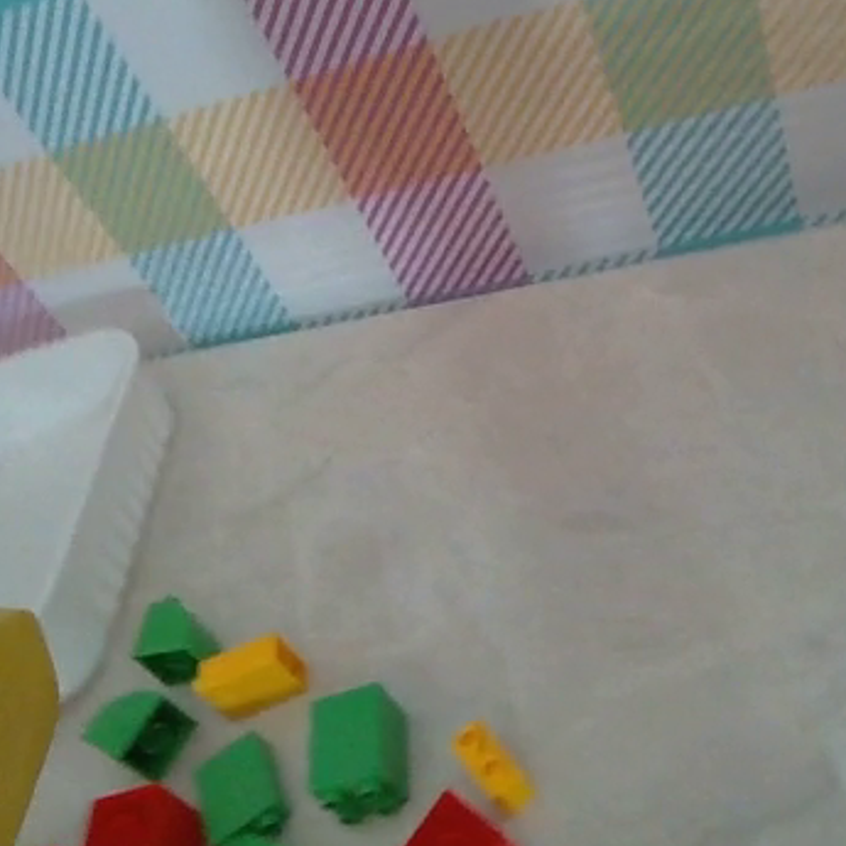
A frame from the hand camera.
If this image were rotated 180 degrees, on which side of the red block located at x=445, y=830 would the yellow lego located at x=256, y=675 be, left or right?
Options: right | left
right
If this image were mirrored top-to-bottom, would the red block located at x=445, y=830 then be to the right or left of the yellow lego located at x=256, y=675?
Options: right | left
right
In a Cartesian frame with y pointing up over the image, would subtracting the y of the yellow lego located at x=256, y=675 from the y of the red block located at x=445, y=830 give a negative or positive number?
Options: positive | negative
negative
